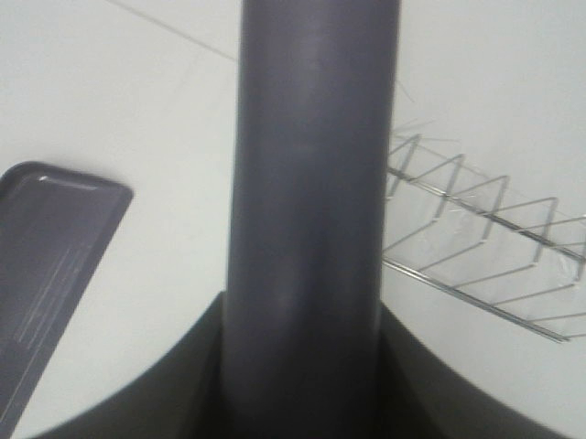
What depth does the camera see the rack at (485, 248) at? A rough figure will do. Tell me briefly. Roughly 44 cm from the viewpoint.
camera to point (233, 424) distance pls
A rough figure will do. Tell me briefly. 8 cm or so.
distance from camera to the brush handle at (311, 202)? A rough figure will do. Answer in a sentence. Its depth is about 8 cm.
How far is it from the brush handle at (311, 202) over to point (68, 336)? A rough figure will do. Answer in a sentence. I get 33 cm.
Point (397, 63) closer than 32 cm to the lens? Nope.
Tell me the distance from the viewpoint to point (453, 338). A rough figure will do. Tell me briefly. 41 cm from the camera.
